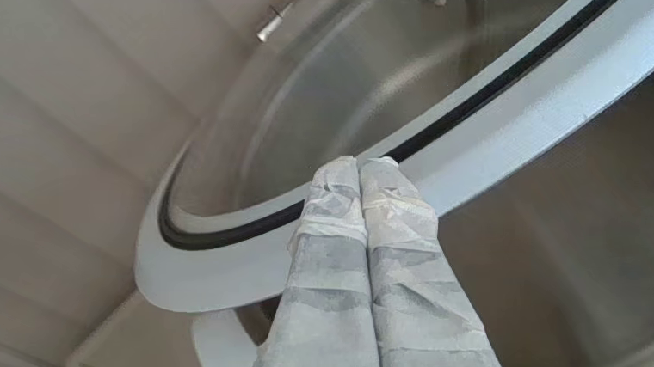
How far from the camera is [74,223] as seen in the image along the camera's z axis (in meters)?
0.481

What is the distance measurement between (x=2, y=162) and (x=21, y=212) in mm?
47

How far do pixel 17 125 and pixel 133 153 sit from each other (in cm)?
9.2

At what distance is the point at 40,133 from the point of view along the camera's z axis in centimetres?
43.5

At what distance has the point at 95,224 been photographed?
1.604ft

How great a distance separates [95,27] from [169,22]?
0.185 ft

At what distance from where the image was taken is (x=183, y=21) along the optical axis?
0.447 metres

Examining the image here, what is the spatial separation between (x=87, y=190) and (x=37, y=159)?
1.89 inches

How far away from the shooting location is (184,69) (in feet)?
1.529

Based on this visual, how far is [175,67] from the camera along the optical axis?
1.514 ft

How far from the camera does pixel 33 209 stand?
0.458 meters

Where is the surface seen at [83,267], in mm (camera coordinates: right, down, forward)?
(-224, 78, 503)

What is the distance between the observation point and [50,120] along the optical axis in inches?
17.06

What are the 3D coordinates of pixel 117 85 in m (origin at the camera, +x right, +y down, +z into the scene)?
(-0.168, -0.078, 0.446)

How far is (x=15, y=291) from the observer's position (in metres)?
0.482

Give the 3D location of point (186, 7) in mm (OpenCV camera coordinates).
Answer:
(-111, -139, 443)
